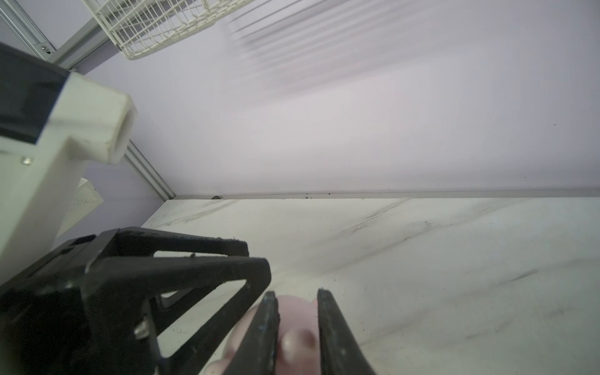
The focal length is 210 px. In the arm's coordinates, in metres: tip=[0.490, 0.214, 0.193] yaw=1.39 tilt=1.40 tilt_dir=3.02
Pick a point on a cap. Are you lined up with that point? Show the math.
Cap: pixel (298, 325)
Where the gripper would land if it went straight down: (303, 313)
Error right in the image: about -0.002 m
Error up in the image: about -0.006 m
Image right, in the arm's axes = (cos(yaw), sin(yaw)) = (cos(1.39), sin(1.39)) = (0.180, 0.984)
Image up, in the arm's axes = (-sin(yaw), cos(yaw)) = (-0.984, 0.180)
Move = error right * image right + error up * image up = -0.002 * (0.180, 0.984) + (-0.006) * (-0.984, 0.180) = (0.006, -0.003) m
New position = tip + move = (0.490, 0.214) + (0.006, -0.003) = (0.496, 0.211) m
Distance to move = sqrt(0.006^2 + (-0.003)^2) = 0.007 m
Lined up (within 0.02 m)? 0.007 < 0.02, so yes
